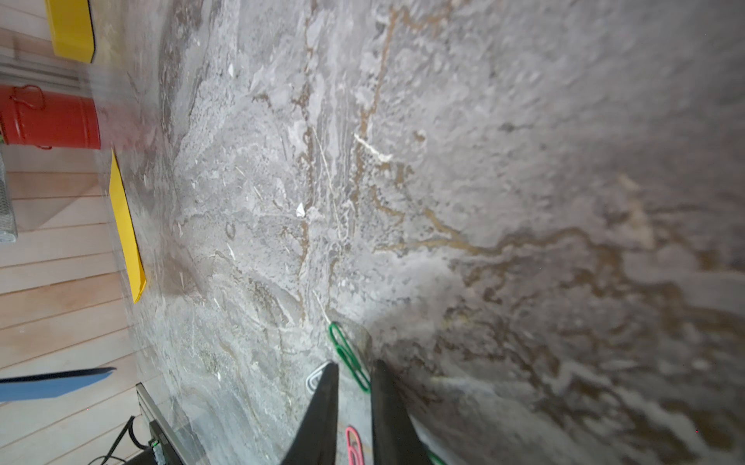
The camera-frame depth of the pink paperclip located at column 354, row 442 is 4.4 in.
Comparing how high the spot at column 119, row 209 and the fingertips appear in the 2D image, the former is higher.
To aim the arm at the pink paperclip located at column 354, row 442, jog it 0.1 in left and 1.6 in down.
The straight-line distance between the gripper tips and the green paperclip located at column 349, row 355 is 0.5 in.
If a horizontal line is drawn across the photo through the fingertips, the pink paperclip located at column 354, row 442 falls below it.
